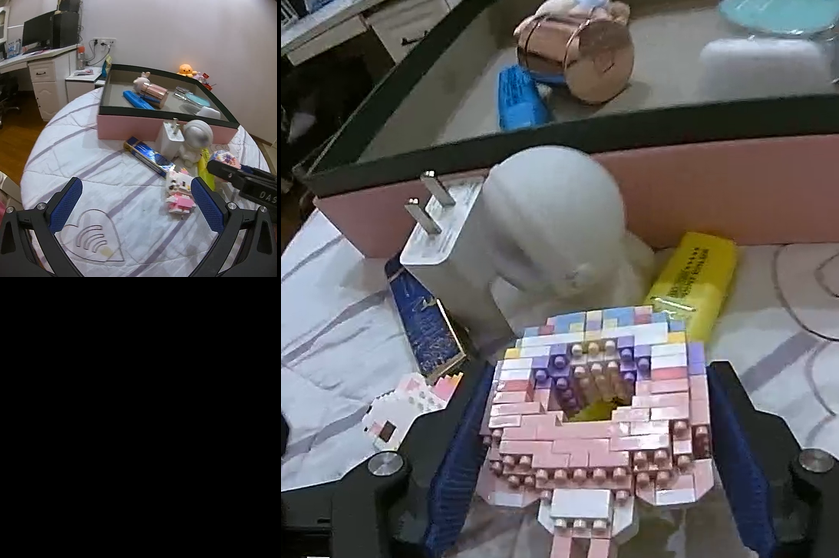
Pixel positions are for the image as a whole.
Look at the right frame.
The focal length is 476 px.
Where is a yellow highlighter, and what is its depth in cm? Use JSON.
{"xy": [695, 278], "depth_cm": 14.9}
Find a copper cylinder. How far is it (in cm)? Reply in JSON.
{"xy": [580, 51], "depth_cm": 21.9}
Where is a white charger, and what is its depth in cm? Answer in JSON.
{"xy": [445, 243], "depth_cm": 14.8}
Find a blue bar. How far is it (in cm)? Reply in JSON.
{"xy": [518, 97], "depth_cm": 25.0}
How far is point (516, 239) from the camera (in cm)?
12.1
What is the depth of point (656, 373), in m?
0.099
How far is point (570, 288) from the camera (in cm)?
12.6
